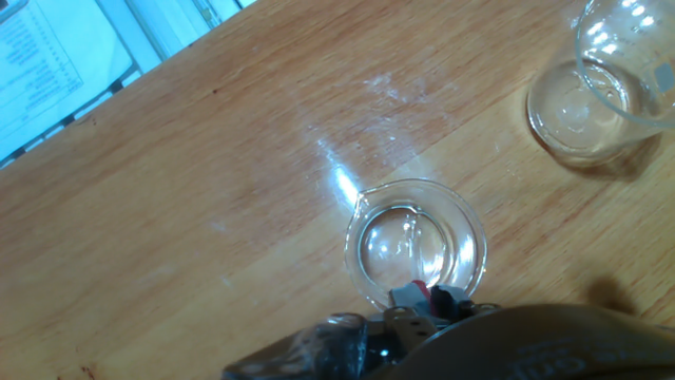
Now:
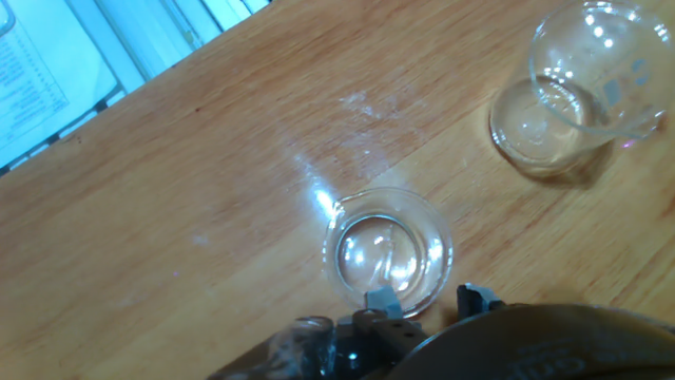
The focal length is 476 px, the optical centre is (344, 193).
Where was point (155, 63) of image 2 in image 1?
[172, 42]
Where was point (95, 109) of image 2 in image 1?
[110, 89]
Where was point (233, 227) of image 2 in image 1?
[251, 215]
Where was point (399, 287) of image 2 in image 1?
[427, 281]
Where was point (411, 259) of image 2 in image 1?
[439, 252]
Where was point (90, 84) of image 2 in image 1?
[105, 64]
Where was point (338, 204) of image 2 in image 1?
[361, 195]
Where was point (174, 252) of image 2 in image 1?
[191, 240]
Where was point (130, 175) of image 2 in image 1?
[146, 159]
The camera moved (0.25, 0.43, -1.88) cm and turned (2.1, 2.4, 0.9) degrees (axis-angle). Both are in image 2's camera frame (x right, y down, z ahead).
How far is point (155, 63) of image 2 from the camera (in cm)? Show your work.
Match in image 1: (172, 42)
Lens distortion: small
With the camera's turn undone = (172, 42) rotated by (-2.1, -2.4, -0.9) degrees = (149, 62)
Disparity in x = 149 - 155 = -6 px, too small to triangulate
Depth ≈ 38.1 cm
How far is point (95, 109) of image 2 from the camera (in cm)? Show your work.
Match in image 1: (110, 89)
Lens distortion: small
With the camera's turn undone = (110, 89) rotated by (-2.1, -2.4, -0.9) degrees = (85, 109)
Disparity in x = 85 - 95 = -10 px
Pixels from centre = 85 - 344 = -259 px
Depth = (focal length · move right - pixels from centre · move ahead) / disparity = (476 · 0.25 - (-259) · (-1.88)) / (-10) = (119 - 486.92) / (-10) = -367.92 / (-10) = 36.8 cm
